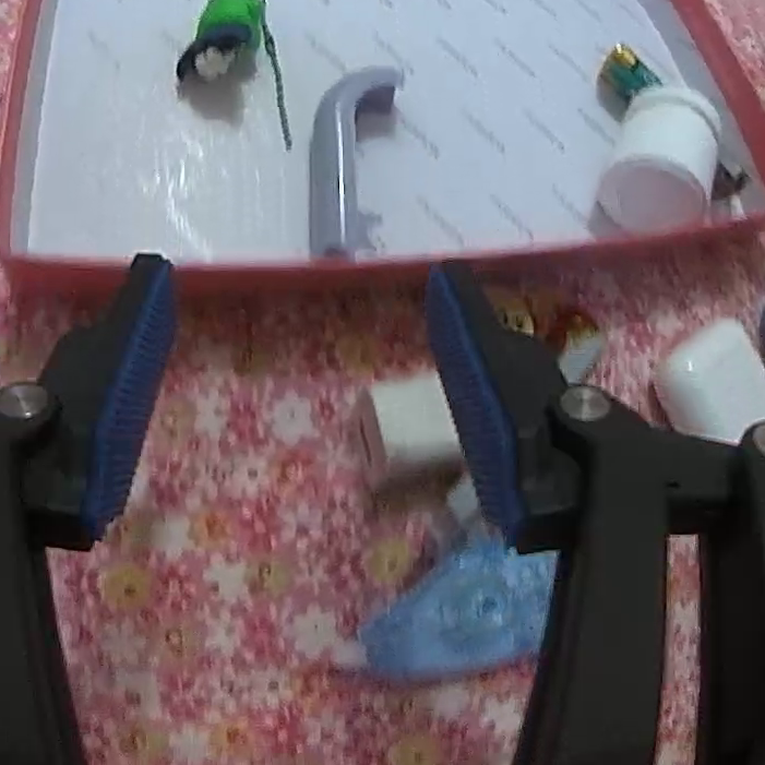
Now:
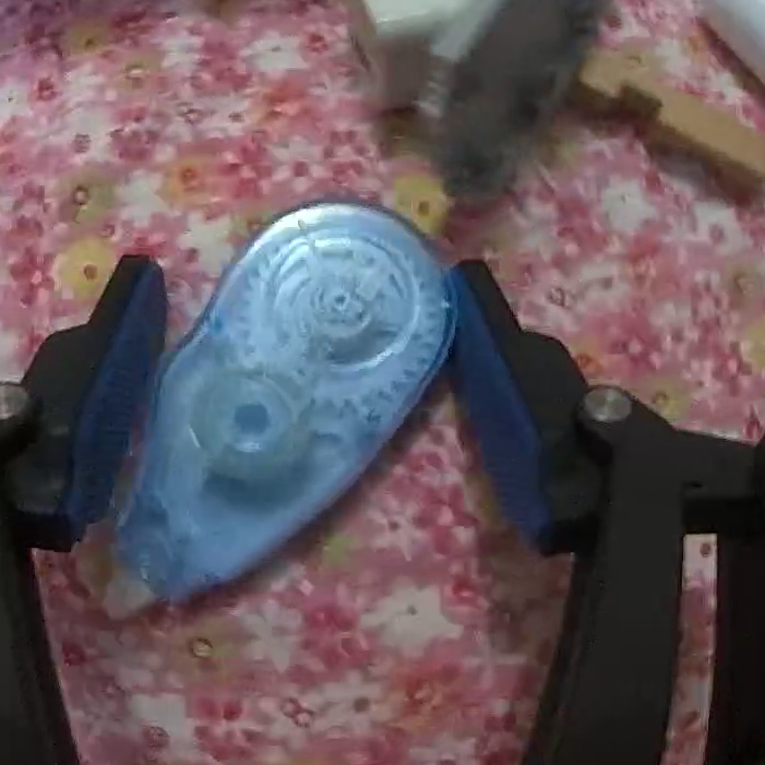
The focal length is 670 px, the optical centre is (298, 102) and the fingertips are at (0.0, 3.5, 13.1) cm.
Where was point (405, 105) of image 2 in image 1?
[392, 493]
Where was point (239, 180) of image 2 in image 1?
[253, 533]
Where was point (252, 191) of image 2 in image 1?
[263, 544]
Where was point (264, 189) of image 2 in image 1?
[273, 544]
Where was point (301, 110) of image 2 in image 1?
[307, 478]
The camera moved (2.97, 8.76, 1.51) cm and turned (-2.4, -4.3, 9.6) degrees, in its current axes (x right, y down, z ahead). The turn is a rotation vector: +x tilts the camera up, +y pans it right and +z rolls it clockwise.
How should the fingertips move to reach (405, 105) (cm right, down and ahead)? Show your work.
Same point in image 1: (392, 493)
Lens distortion: too large to triangulate
Depth ≈ 14.2 cm
Right of the camera = (x − centre x) × depth / focal length = (405 − 298) × 14.2 / 670 = 2.3 cm
Down from the camera = (y − centre y) × depth / focal length = (105 − 102) × 14.2 / 670 = 0.1 cm
Offset = (right, down, depth) − fingertips = (2.3, 0.1, 14.2) − (0.0, 3.5, 13.1) = (2.3, -3.4, 1.1) cm
Would the fingertips close on that exact spot? no
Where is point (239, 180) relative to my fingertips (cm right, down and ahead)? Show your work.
Same point in image 1: (253, 533)
Lens distortion: too large to triangulate
Depth ≈ 13.5 cm
Right of the camera = (x − centre x) × depth / focal length = (239 − 298) × 13.5 / 670 = -1.2 cm
Down from the camera = (y − centre y) × depth / focal length = (180 − 102) × 13.5 / 670 = 1.6 cm
Offset = (right, down, depth) − fingertips = (-1.2, 1.6, 13.5) − (0.0, 3.5, 13.1) = (-1.2, -1.9, 0.4) cm
Would the fingertips close on that exact spot? maybe
